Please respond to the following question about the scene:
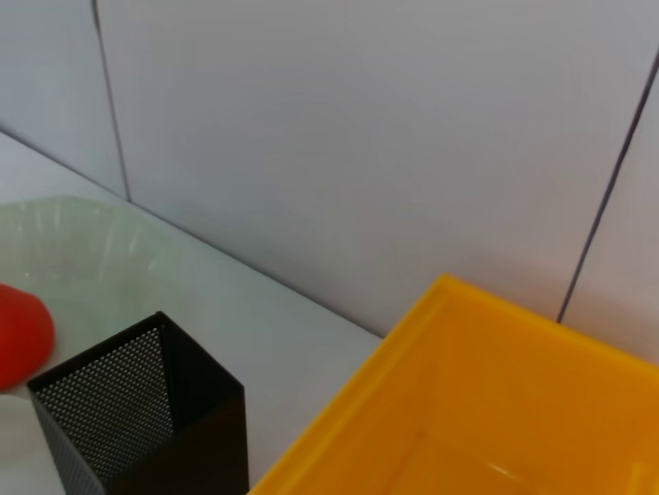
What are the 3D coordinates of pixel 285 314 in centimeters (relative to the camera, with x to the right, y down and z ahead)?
(-4.0, 5.1, 48.9)

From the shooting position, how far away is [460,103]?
342 millimetres

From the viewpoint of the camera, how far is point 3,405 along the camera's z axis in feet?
1.330

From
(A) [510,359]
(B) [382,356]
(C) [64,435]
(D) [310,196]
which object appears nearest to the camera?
(C) [64,435]

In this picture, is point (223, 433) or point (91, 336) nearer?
point (223, 433)

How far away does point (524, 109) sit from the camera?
322 mm

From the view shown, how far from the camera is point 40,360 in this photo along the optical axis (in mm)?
423

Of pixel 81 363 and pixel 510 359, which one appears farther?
pixel 510 359

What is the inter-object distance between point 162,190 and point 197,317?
0.459 feet

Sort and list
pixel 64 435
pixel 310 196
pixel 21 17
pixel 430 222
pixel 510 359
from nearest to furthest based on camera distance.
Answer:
pixel 64 435 → pixel 510 359 → pixel 430 222 → pixel 310 196 → pixel 21 17

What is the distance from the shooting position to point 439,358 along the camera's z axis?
0.369 m

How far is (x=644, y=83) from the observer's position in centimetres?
28.5

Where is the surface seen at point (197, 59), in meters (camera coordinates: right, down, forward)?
(-0.099, -0.135, 0.446)

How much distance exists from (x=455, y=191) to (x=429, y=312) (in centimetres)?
8.3

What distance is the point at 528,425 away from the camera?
1.187 feet

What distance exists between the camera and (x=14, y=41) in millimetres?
591

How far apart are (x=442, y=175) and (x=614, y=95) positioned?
107mm

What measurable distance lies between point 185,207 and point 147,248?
0.236 feet

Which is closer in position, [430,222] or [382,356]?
[382,356]

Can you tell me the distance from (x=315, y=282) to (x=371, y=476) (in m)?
0.186

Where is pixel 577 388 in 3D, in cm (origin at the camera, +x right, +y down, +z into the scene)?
(12.7, 7.3, 33.2)

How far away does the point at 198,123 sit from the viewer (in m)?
0.482

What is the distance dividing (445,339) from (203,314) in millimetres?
206
